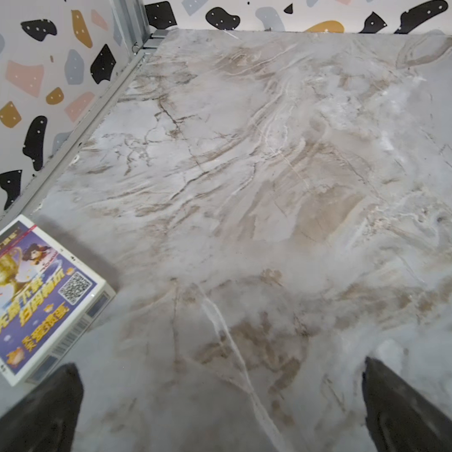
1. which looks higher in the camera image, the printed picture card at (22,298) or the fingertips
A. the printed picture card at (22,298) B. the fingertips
A. the printed picture card at (22,298)
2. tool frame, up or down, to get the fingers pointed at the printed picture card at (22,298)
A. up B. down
B. down
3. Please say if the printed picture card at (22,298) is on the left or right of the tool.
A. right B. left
B. left
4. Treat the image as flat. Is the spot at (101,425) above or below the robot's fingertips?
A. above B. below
B. below
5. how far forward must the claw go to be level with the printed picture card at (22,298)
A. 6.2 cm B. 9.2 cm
A. 6.2 cm
